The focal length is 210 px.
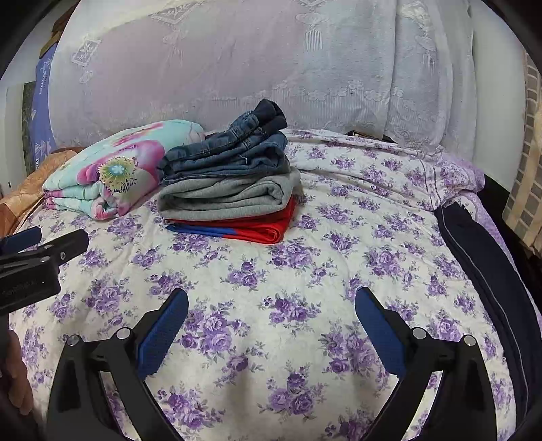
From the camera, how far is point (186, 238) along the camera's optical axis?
32.8cm

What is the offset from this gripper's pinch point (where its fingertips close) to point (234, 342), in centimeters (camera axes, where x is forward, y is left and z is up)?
(6.6, 4.1, -8.0)

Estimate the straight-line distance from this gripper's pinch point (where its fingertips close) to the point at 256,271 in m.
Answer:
0.157

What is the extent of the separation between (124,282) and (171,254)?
8.8 cm

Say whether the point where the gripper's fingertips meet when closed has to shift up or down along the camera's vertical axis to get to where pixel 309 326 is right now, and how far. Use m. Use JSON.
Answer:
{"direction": "down", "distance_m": 0.070}

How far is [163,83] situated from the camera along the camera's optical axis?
510mm

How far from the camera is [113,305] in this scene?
0.668ft

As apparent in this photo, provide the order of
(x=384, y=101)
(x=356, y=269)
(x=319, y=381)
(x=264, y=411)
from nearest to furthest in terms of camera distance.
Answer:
(x=264, y=411) < (x=319, y=381) < (x=356, y=269) < (x=384, y=101)

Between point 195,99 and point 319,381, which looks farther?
point 195,99

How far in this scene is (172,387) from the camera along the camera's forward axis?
0.472 ft

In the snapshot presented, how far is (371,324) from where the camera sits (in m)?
0.088

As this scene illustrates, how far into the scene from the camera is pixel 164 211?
0.313 metres

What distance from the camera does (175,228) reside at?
340 mm

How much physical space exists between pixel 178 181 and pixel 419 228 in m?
0.515

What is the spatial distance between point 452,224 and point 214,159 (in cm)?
58.1

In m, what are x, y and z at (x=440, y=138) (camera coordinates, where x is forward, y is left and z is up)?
(0.504, -0.593, 0.326)

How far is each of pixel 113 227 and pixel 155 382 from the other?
11.47 inches

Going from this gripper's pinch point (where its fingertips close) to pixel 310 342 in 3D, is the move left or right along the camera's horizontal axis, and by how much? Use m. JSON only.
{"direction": "right", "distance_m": 0.040}

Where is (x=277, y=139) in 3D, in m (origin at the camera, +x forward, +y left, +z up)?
(0.310, -0.009, 0.144)

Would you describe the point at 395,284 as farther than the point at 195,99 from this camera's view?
No

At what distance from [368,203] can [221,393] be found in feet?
1.528

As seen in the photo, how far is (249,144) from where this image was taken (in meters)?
0.297

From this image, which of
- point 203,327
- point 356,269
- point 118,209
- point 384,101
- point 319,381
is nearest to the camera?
point 319,381

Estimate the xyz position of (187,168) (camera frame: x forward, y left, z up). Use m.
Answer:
(0.309, 0.138, 0.102)

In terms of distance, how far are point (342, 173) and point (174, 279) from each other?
0.449 metres

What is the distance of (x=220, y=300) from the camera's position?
23.9 cm
